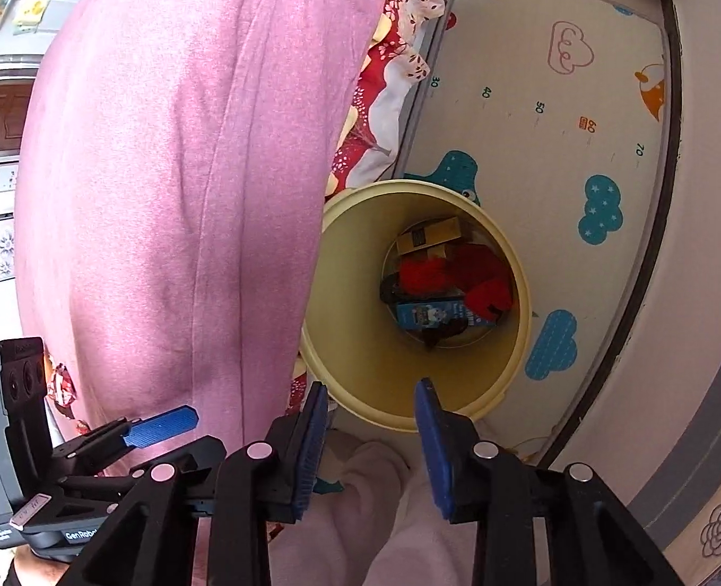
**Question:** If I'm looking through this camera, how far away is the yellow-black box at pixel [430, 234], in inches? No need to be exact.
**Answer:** 21 inches

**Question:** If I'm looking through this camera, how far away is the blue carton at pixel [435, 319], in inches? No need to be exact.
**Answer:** 22 inches

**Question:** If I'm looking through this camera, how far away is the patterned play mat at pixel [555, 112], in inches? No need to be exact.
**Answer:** 17 inches

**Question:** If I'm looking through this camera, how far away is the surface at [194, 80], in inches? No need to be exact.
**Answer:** 6 inches

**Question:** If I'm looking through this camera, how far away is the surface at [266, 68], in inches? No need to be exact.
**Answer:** 8 inches

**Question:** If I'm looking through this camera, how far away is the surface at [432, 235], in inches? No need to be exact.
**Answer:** 21 inches

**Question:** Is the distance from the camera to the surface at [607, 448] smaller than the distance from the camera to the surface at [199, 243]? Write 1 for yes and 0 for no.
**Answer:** 0

